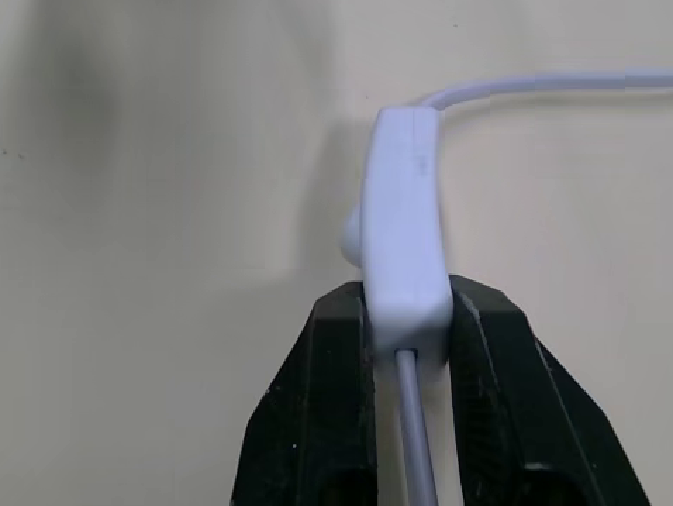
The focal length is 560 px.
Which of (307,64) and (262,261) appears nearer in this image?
(262,261)

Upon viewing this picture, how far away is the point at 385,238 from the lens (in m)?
0.092

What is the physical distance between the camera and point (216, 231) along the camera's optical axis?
132 millimetres

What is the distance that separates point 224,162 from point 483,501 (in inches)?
4.08

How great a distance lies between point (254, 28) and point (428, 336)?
126mm

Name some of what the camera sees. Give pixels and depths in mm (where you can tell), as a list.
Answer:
- thin white cord (607,79)
- switch (409,219): 95 mm

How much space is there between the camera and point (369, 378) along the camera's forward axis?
71 millimetres

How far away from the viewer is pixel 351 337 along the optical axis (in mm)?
75

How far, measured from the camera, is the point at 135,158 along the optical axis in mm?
142

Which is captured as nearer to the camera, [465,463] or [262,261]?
[465,463]

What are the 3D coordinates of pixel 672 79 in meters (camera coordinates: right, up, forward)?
(0.103, 0.053, 0.166)

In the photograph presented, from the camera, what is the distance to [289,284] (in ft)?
0.412

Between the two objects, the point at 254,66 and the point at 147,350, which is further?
the point at 254,66

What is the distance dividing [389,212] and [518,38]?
111mm

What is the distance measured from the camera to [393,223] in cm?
9.4

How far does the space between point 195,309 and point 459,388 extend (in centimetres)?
6.4

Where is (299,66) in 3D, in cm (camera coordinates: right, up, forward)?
(-1.1, 5.5, 16.4)

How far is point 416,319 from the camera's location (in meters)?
0.083
